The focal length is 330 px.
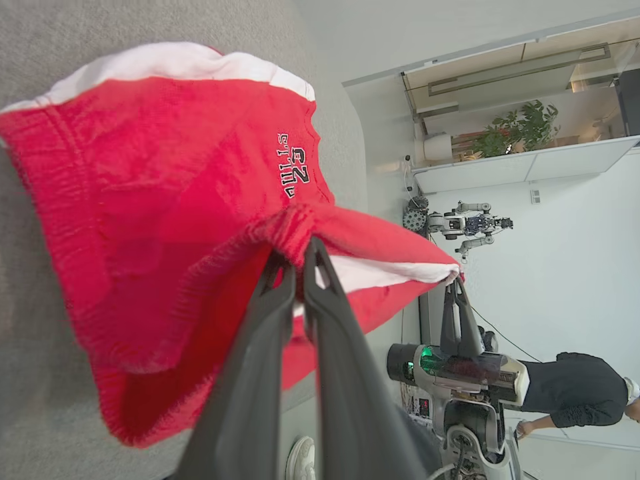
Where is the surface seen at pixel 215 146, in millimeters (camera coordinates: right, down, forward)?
(-69, -63, 210)

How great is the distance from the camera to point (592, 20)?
0.69 meters

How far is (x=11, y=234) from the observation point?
4.18 inches

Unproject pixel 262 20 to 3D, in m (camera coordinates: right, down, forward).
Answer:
(-0.050, -0.195, 0.277)

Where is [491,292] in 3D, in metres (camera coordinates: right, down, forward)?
(1.653, 0.506, 3.330)

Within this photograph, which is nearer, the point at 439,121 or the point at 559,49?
the point at 559,49

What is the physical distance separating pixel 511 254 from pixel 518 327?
68.4 cm

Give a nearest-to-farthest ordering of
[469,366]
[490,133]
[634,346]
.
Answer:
[469,366]
[634,346]
[490,133]

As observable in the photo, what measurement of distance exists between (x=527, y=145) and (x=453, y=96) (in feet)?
3.26

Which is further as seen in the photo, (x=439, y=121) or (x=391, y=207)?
(x=439, y=121)

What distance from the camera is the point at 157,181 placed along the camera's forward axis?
167 millimetres

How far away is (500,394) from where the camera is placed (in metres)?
0.32

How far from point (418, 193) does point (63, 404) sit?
3.97 m

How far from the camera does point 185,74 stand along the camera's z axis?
0.19 meters

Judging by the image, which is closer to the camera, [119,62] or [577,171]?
[119,62]

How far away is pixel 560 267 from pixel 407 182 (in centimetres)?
162.5

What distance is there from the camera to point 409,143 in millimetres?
3887

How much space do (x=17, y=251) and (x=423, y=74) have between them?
4.08 meters

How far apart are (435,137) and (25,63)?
4607mm

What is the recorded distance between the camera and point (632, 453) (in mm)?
2727

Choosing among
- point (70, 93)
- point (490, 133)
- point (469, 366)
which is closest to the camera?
point (70, 93)

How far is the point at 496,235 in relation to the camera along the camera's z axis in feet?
11.14

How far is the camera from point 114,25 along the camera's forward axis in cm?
14.1
